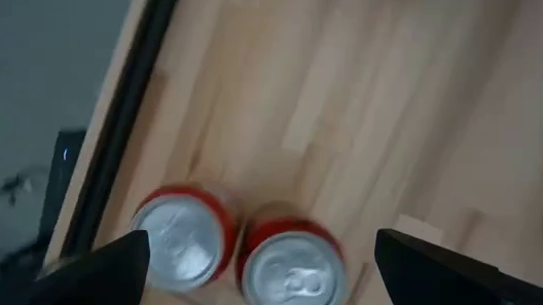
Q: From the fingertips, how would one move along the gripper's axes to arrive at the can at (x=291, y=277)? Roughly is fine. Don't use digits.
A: right two centimetres / down five centimetres / forward six centimetres
